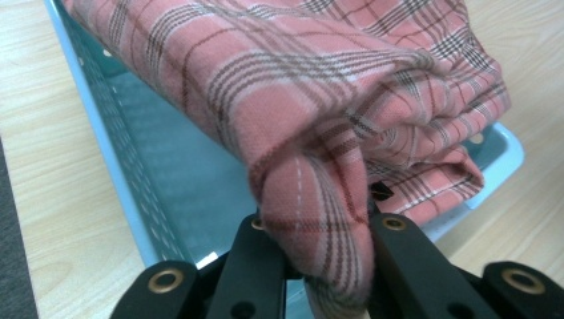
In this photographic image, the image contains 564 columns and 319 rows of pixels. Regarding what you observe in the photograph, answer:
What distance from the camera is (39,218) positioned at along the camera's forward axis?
213 millimetres

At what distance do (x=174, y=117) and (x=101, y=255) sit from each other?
0.125 metres

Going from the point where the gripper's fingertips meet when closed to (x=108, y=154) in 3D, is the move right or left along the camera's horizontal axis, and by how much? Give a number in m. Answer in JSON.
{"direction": "left", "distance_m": 0.098}

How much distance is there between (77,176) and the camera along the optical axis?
0.763ft

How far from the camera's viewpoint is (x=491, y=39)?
0.383 metres

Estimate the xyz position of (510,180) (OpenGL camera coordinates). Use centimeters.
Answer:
(21.0, -1.9, -26.4)

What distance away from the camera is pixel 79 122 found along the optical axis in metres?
0.257

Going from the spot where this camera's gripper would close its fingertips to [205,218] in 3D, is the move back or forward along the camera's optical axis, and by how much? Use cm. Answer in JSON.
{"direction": "forward", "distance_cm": 10.7}

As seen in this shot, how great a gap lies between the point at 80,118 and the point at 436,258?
0.298 m

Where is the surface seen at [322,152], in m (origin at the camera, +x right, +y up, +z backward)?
(0.010, 0.002, -0.072)

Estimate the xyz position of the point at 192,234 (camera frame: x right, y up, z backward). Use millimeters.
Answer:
(-67, -56, -214)

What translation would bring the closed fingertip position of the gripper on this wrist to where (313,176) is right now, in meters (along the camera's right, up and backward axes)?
(-0.003, 0.004, 0.049)

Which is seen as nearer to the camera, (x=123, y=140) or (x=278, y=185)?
(x=278, y=185)

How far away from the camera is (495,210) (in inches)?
9.72

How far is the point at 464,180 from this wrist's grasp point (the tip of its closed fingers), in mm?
78

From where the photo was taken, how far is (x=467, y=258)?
226 mm

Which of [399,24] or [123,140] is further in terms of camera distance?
[123,140]

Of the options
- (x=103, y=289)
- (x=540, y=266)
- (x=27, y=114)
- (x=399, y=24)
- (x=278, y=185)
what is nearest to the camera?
(x=278, y=185)

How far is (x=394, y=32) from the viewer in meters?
0.159

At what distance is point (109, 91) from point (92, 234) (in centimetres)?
12.9

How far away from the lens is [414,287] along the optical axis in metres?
0.054

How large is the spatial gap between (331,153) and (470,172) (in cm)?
9.7

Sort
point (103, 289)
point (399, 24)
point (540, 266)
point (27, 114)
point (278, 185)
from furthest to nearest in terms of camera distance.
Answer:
point (27, 114) > point (540, 266) > point (103, 289) > point (399, 24) > point (278, 185)

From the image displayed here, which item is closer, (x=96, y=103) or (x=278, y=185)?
(x=278, y=185)

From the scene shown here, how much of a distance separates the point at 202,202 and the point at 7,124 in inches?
7.55

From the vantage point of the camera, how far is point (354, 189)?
7.3 cm

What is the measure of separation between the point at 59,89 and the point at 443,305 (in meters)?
0.343
